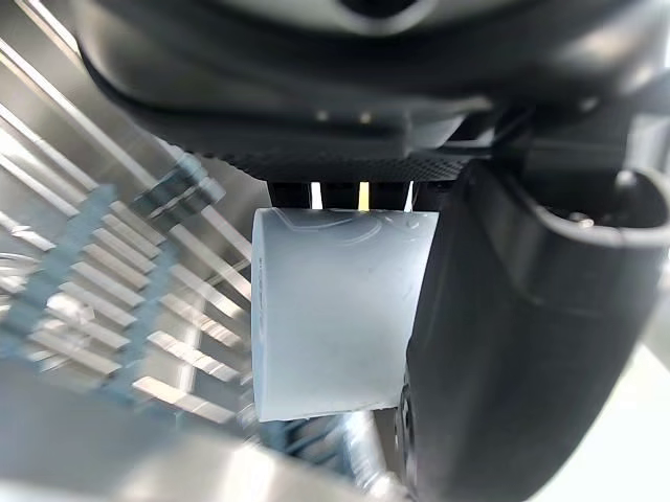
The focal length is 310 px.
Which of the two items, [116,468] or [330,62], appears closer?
[330,62]

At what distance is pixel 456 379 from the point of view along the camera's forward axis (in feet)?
0.19

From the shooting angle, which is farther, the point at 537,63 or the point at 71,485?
the point at 71,485

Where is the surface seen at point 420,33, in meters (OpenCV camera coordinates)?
(0.008, -0.028, 0.037)

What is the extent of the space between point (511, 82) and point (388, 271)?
0.203ft

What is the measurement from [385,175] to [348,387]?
6.1cm

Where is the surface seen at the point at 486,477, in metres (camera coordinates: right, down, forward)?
(0.028, 0.043, 0.063)

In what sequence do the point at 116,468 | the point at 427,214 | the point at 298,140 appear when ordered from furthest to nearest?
the point at 427,214 → the point at 116,468 → the point at 298,140

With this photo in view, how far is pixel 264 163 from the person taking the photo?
7.1cm

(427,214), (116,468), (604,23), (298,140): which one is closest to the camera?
(604,23)

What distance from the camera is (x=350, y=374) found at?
9.2 cm

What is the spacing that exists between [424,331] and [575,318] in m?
0.03

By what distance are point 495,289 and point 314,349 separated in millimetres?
58

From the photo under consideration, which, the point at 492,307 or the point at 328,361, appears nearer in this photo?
the point at 492,307

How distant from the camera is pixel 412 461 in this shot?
76mm

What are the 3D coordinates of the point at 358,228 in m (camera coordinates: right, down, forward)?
(0.003, -0.013, 0.102)

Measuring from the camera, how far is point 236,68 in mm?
42

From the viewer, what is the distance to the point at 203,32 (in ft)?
0.12

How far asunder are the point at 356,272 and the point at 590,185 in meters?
0.06

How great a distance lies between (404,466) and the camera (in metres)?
0.08

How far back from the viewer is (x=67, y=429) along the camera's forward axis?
0.08m

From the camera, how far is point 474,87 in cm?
4.2

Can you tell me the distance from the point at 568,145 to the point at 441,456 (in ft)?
0.21
